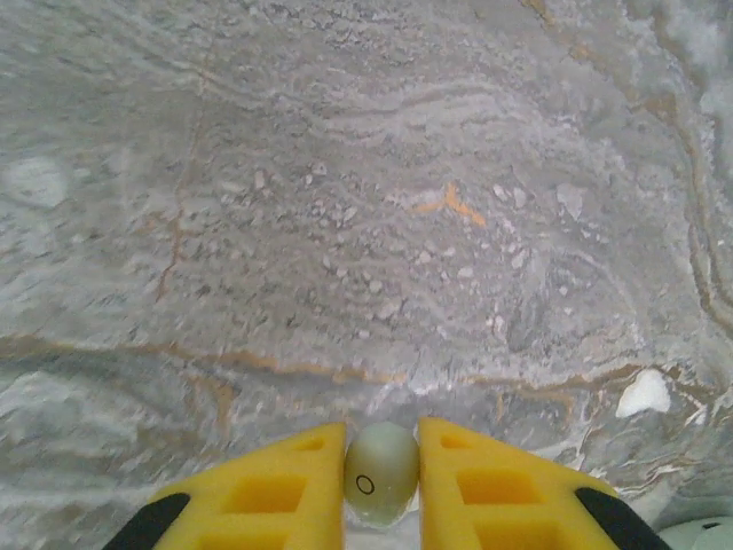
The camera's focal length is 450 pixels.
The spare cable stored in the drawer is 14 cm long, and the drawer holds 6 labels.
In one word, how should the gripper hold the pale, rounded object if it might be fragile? Gently.
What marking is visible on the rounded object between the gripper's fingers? It bears a small dark outline in the shape of an oval.
Need depth of the marble table at <345, 172> from the camera. Roughly is fine. Approx. 11cm.
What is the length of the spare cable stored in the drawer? 14 cm.
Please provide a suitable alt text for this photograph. Two yellow gripper fingers hold a pale, rounded object above a grey, stone-patterned surface.
